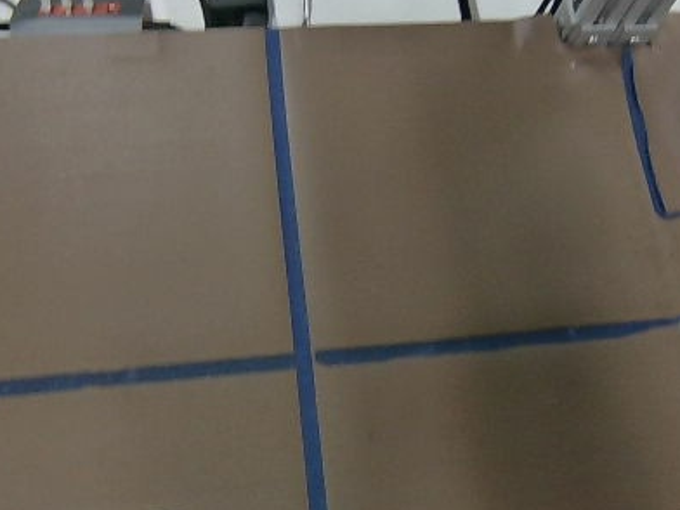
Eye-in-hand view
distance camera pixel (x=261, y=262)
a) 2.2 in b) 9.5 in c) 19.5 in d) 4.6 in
c
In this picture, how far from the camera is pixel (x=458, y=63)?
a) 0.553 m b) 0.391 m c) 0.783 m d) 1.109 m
a
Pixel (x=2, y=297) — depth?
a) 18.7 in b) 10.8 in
a
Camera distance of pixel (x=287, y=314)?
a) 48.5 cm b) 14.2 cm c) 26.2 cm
a
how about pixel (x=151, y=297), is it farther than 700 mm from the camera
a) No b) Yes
a
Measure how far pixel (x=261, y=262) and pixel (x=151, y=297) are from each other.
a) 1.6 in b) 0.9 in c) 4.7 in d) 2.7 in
d
